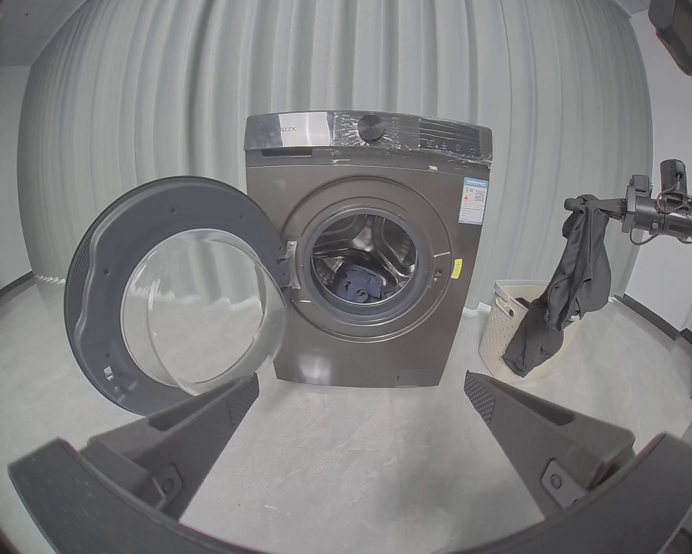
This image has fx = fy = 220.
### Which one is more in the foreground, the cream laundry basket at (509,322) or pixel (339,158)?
Pixel (339,158) sits closer.

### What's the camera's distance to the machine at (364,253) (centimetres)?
I'd say 85.5 centimetres.

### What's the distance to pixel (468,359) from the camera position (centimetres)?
Around 86.5 centimetres.

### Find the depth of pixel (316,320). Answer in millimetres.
641 millimetres or so.

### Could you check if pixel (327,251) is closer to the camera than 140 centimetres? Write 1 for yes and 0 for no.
1

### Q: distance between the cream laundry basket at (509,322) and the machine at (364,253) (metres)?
roughly 0.600 metres

